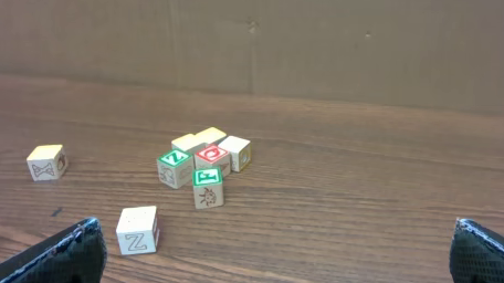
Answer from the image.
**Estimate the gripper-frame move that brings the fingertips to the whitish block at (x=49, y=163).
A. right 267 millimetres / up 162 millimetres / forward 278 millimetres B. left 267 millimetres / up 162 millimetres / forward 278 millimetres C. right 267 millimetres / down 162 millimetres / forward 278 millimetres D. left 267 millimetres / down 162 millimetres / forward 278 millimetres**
D.

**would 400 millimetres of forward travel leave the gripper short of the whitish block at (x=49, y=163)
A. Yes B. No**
B.

